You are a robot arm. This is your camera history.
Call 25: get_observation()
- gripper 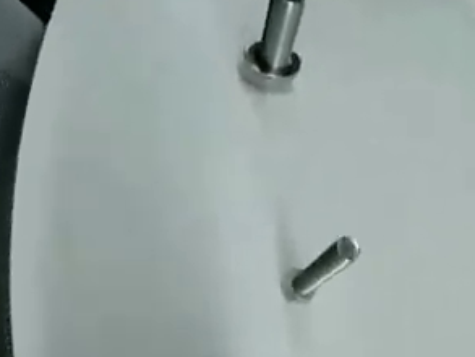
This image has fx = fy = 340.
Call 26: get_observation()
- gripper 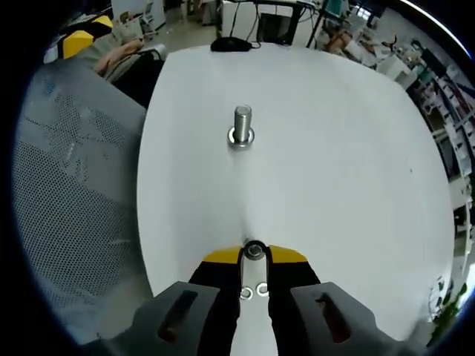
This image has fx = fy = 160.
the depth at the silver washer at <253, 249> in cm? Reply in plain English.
Maybe 12.2 centimetres.

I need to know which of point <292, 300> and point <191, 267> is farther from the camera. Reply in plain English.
Probably point <191, 267>.

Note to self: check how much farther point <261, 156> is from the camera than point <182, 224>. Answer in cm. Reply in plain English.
My estimate is 4.1 centimetres.

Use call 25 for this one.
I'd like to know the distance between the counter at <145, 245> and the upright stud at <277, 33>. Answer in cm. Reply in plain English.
~14.2 centimetres

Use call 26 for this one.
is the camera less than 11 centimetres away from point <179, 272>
No.

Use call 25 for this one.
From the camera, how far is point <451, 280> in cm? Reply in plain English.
Looks like 18.2 centimetres.

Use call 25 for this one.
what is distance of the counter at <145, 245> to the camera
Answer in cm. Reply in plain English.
Its depth is about 16.7 centimetres.

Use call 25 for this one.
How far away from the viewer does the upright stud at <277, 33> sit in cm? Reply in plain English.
Close to 19.1 centimetres.

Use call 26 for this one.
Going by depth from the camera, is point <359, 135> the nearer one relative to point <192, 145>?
No.

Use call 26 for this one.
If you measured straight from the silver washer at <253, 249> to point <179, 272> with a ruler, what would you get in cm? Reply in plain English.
~11.5 centimetres

